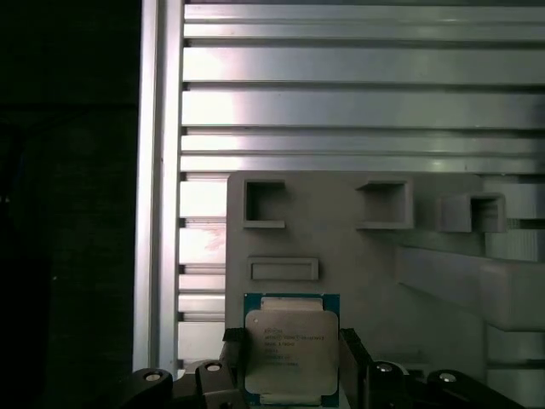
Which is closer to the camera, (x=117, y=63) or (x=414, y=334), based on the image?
(x=414, y=334)

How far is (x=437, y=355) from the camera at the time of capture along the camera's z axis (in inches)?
10.92

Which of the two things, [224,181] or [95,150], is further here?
[95,150]

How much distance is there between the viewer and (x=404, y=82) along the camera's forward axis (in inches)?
11.61

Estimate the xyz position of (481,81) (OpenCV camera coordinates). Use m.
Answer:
(0.186, -0.112, 0.294)

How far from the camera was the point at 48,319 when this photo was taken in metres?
1.10

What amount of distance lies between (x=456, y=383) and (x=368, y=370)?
26mm

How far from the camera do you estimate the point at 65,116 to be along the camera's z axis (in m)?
1.13

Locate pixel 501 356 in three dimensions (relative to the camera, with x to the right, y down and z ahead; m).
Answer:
(0.195, 0.126, 0.283)

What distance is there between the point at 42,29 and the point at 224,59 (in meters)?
1.24

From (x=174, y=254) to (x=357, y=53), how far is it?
0.776 feet

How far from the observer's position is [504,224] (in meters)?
0.24

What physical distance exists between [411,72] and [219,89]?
0.558 ft

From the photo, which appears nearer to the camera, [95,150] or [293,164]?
[293,164]

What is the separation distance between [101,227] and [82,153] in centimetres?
25.9

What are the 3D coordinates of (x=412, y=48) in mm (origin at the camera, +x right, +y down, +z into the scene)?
(126, -142, 297)

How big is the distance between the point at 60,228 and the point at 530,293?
50.17 inches

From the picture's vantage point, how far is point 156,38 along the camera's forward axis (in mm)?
295

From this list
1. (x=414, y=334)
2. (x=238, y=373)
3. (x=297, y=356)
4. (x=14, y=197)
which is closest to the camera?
(x=238, y=373)

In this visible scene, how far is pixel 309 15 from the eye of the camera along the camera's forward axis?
0.30 meters

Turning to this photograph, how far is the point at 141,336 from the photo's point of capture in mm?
283

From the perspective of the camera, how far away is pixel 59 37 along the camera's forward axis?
115.5 cm

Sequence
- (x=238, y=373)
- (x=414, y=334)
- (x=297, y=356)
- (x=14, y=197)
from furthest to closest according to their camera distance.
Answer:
(x=14, y=197) → (x=414, y=334) → (x=297, y=356) → (x=238, y=373)
